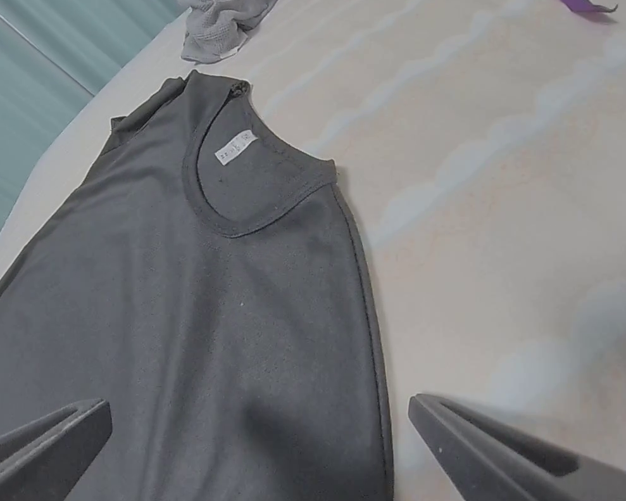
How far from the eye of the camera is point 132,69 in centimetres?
80.1

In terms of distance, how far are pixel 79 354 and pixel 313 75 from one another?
0.275 meters

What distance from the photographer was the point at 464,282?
0.112m

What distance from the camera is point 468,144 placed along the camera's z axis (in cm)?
13.7

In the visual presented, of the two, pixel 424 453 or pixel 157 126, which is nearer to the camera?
pixel 424 453

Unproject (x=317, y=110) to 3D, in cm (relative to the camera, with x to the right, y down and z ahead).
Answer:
(0.5, -9.0, 20.4)

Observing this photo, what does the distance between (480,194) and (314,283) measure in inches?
2.95

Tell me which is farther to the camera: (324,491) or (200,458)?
(200,458)

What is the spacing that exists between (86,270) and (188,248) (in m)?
0.144

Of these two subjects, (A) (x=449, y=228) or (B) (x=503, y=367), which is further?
(A) (x=449, y=228)

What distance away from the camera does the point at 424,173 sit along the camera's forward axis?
14.1cm

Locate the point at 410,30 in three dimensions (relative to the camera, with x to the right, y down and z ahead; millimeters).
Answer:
(73, -150, 200)

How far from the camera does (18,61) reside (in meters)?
1.053

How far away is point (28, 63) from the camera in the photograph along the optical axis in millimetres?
1084

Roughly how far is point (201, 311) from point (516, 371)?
139mm

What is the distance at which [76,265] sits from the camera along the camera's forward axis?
27.0 centimetres

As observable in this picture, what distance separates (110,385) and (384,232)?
17.8cm

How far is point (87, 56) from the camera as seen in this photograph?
3.890 feet

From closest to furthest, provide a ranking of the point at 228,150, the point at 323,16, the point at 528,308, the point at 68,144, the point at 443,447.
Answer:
the point at 443,447, the point at 528,308, the point at 228,150, the point at 323,16, the point at 68,144

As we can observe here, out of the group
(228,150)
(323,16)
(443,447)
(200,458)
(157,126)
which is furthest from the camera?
(157,126)

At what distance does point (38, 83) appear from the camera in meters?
1.173

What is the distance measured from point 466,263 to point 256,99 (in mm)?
215

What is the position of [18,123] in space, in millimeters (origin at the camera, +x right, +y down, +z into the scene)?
(-1594, -708, 1270)
